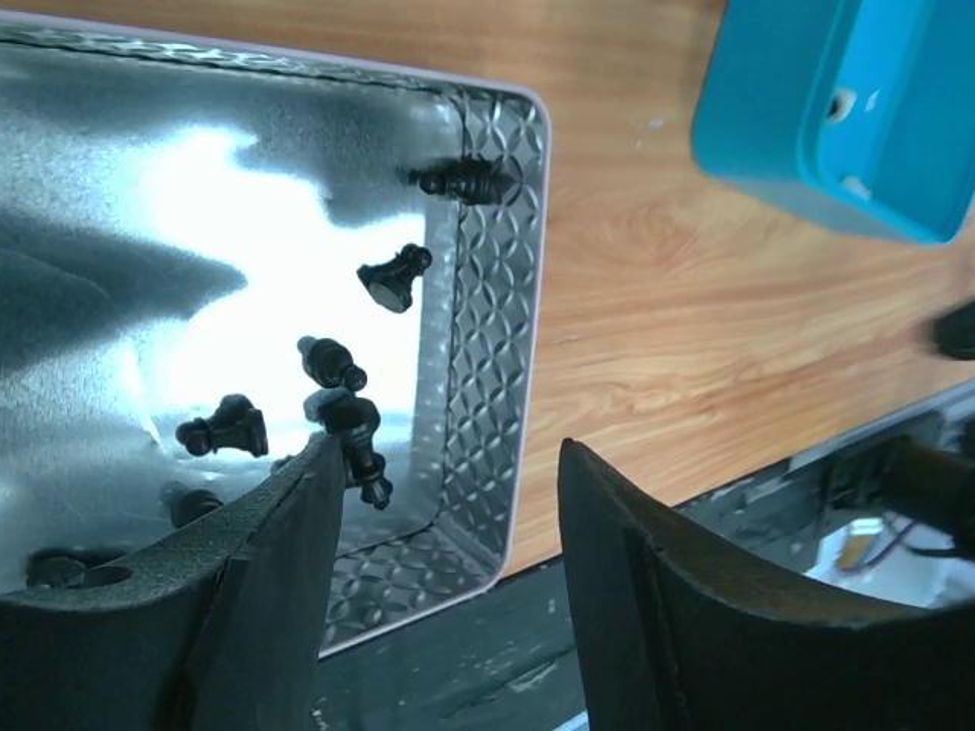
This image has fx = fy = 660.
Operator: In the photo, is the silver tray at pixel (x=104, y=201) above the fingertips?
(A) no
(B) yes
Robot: (B) yes
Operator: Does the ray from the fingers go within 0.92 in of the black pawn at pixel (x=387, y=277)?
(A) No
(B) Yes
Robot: (A) No
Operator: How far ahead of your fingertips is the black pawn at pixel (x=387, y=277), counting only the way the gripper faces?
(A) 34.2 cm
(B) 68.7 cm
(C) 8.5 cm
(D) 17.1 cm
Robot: (C) 8.5 cm
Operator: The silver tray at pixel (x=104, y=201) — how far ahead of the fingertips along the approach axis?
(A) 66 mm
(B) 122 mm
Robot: (A) 66 mm
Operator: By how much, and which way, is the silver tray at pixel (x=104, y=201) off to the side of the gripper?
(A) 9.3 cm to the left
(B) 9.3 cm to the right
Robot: (A) 9.3 cm to the left
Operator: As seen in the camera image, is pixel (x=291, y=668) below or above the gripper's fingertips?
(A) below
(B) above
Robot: (A) below
